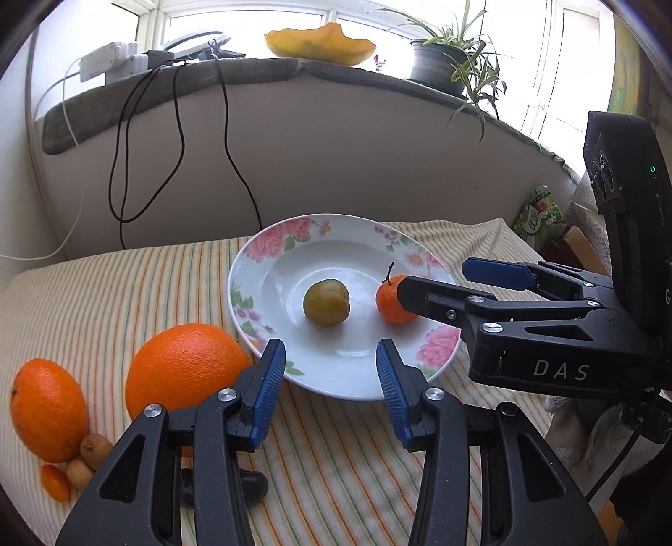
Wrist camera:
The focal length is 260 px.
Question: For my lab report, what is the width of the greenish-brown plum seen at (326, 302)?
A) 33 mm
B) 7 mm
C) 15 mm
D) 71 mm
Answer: A

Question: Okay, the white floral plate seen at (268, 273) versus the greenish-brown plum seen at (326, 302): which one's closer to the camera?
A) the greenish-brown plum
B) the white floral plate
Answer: A

